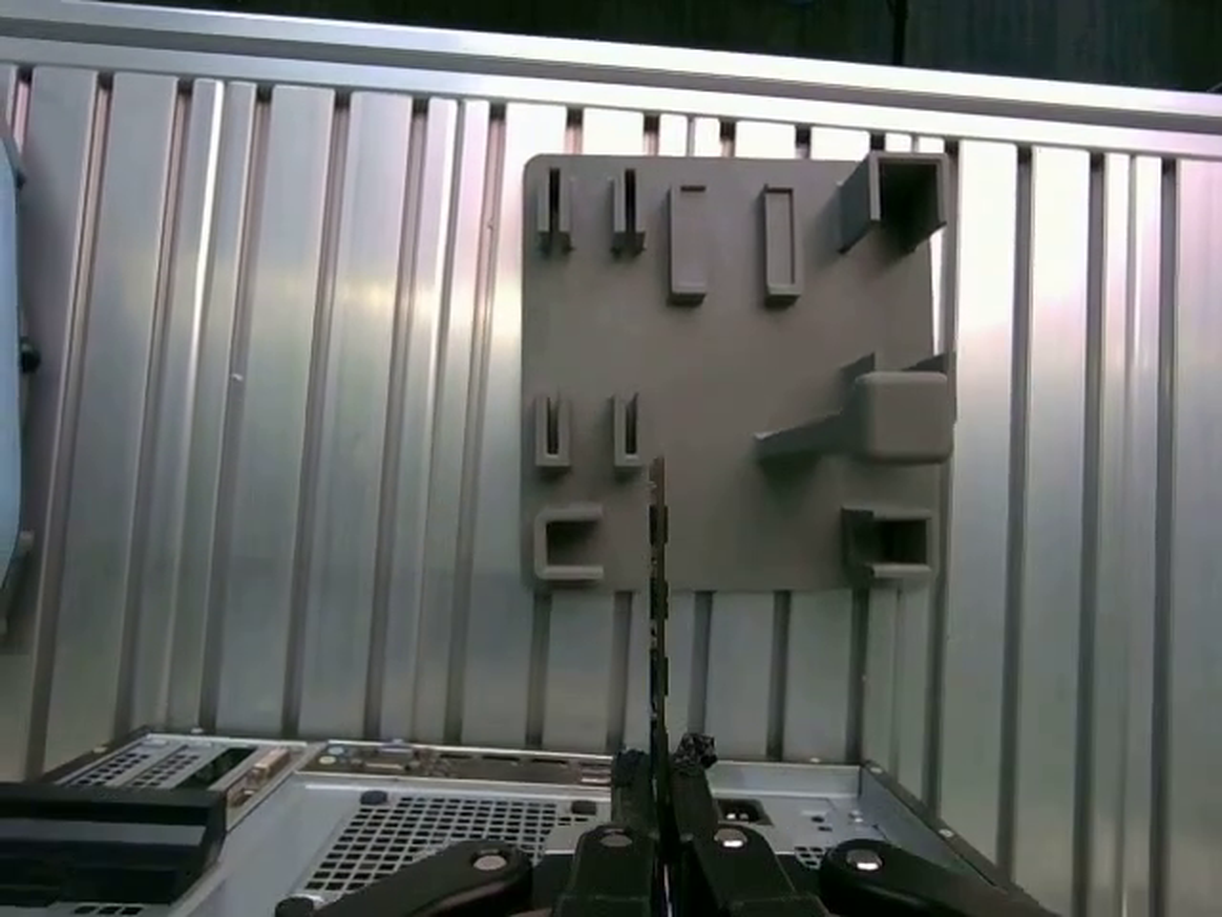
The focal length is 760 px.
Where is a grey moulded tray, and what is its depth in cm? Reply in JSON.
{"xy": [728, 314], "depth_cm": 37.6}
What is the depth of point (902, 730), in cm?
37.6
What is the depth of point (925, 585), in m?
0.38
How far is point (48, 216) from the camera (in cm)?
37.0
